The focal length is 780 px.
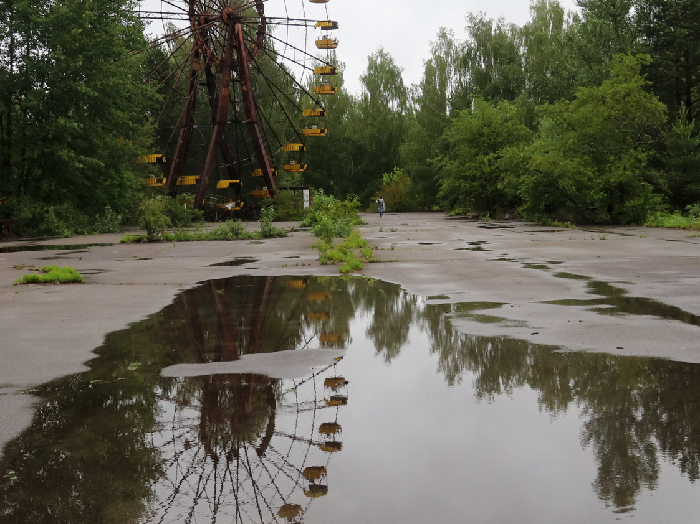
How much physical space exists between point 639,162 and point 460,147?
46.1 feet

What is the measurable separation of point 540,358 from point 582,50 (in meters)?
40.0

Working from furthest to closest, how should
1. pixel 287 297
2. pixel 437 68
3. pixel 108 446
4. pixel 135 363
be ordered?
pixel 437 68 → pixel 287 297 → pixel 135 363 → pixel 108 446

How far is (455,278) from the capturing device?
14.0 m

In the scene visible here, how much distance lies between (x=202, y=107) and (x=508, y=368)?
147ft

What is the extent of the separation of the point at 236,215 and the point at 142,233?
14013mm

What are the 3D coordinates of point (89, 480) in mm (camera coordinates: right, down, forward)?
(-1444, 1208, 4374)

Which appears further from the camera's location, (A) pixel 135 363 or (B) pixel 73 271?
(B) pixel 73 271

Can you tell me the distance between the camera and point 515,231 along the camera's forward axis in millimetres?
29297

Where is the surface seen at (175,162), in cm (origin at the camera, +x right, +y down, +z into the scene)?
(-847, -483, 3744)

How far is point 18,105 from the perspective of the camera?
3076 centimetres

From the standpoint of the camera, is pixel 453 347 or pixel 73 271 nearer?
pixel 453 347

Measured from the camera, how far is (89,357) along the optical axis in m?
7.61

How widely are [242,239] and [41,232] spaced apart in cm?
861

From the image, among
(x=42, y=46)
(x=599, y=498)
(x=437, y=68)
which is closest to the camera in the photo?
(x=599, y=498)

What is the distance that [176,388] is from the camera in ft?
20.9

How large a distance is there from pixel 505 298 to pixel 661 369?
446cm

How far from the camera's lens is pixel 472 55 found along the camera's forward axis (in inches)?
2117

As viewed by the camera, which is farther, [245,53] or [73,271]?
[245,53]

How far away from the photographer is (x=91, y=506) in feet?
13.2

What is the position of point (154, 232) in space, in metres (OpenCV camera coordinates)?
(-6.69, -1.02, 26.51)

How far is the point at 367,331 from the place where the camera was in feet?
30.2

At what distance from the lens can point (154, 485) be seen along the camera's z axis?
4316 mm
